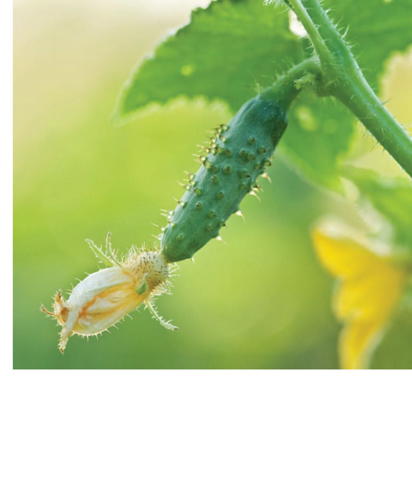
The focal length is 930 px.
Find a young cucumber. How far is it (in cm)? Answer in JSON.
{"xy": [224, 176], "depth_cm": 21.6}
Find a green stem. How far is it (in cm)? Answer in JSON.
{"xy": [291, 83], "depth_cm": 22.1}
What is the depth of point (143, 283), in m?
0.216
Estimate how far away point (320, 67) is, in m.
0.214
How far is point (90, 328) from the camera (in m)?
0.214
